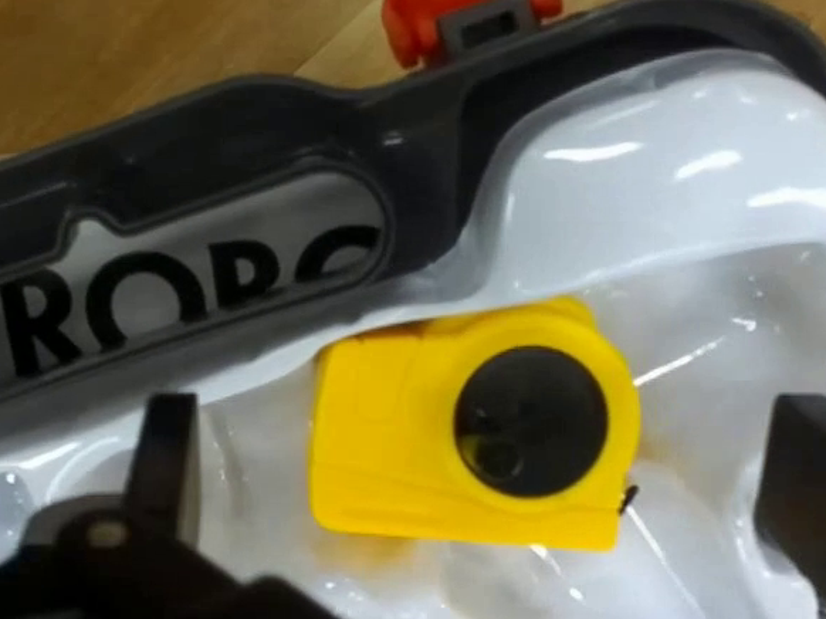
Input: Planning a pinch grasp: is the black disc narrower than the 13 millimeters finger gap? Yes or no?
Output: No
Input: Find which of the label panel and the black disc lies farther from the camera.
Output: The label panel
